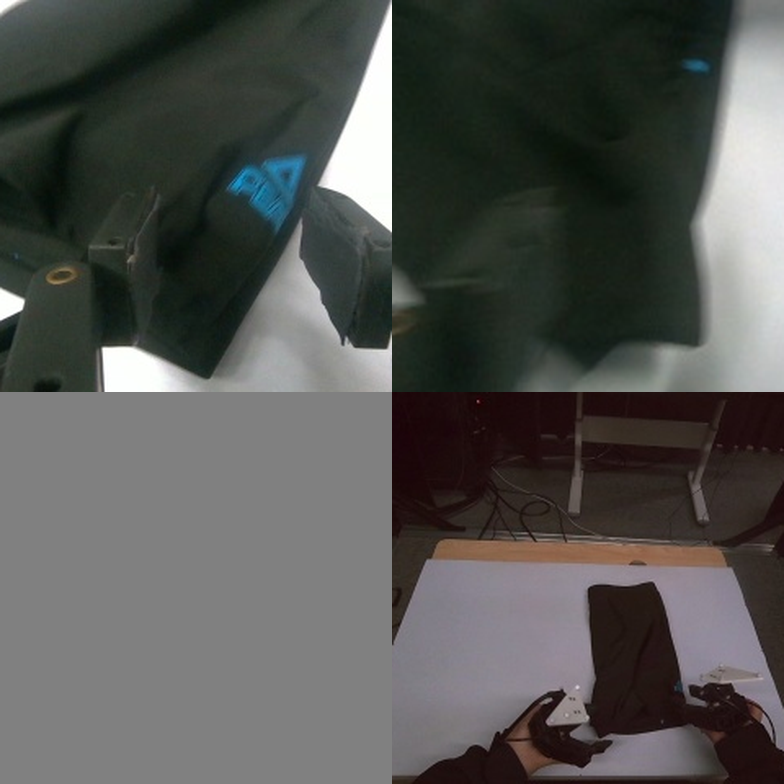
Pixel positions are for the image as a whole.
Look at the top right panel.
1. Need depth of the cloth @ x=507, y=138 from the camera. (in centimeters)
It's roughly 18.9cm from the lens.
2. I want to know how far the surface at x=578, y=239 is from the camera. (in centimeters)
Somewhere near 16.6cm.
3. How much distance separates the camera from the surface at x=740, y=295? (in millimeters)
Roughly 161mm from the viewpoint.
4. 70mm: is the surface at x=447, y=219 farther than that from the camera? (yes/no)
yes
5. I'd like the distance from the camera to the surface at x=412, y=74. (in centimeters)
21.3cm, roughly.
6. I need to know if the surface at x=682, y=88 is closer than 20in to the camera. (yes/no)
yes
